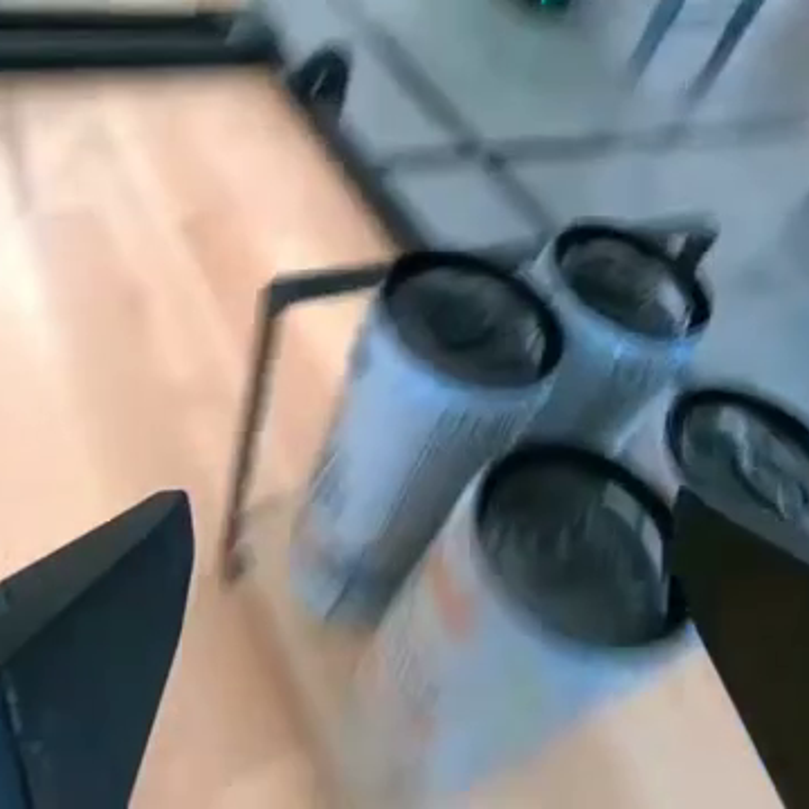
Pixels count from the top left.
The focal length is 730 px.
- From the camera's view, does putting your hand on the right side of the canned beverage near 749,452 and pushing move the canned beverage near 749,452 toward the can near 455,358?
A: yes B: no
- A
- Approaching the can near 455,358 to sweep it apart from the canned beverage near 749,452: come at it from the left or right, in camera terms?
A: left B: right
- B
